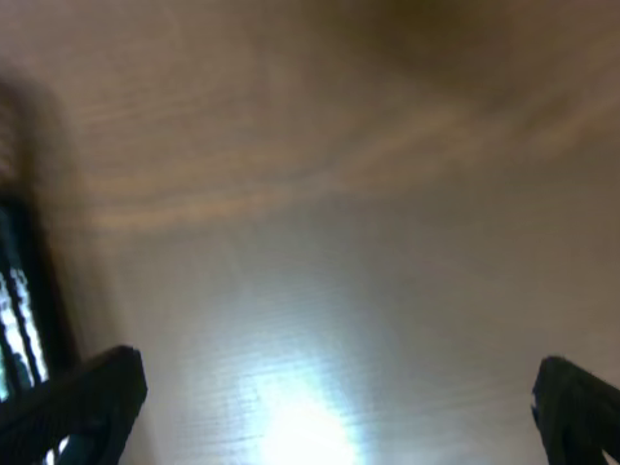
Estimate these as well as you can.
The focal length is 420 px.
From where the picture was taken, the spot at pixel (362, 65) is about 0.248 m away.
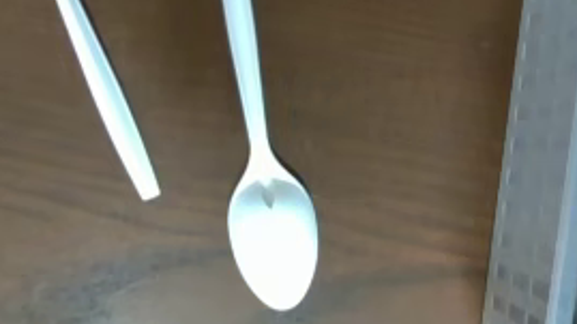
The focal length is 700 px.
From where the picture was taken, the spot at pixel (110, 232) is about 0.295 m away.
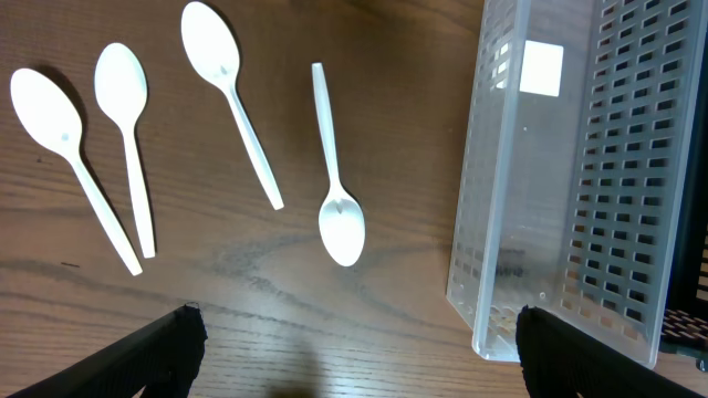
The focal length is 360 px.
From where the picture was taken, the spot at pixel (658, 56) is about 0.258 m away.
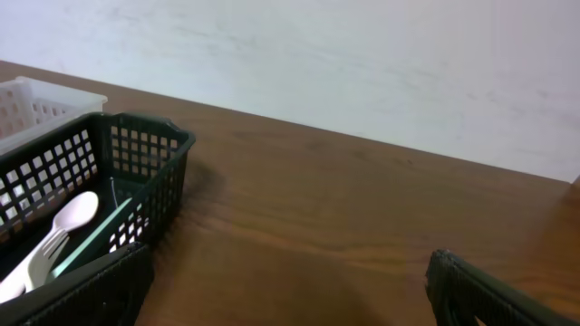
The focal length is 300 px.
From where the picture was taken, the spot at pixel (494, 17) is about 0.472 m away.
